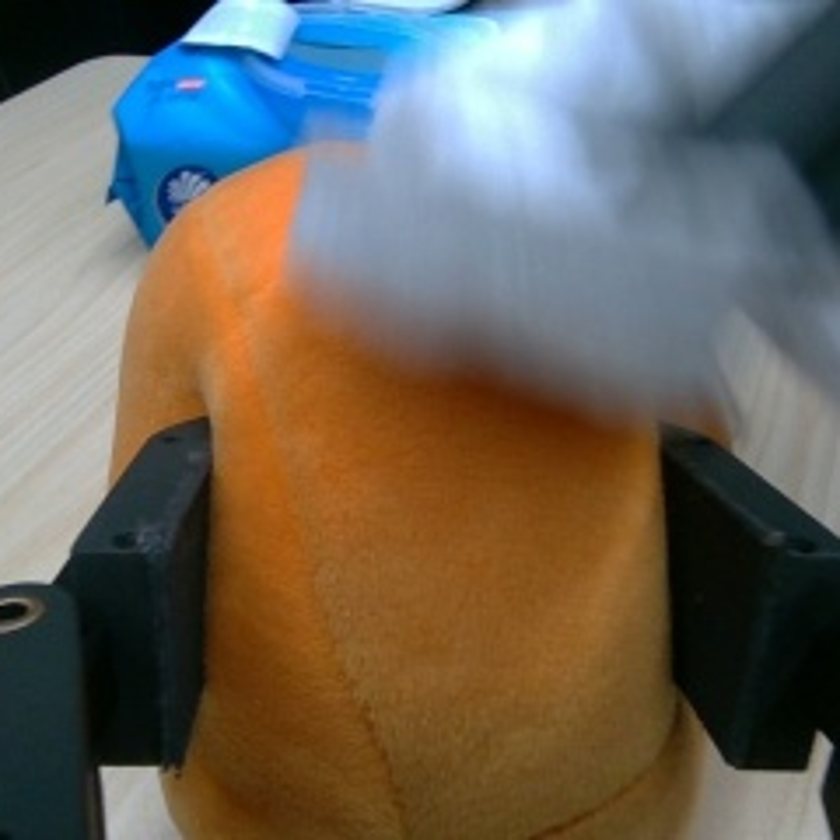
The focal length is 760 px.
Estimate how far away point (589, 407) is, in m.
0.081
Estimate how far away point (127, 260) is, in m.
0.348
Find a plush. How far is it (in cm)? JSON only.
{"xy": [442, 701], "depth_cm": 7.5}
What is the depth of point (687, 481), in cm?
8.5
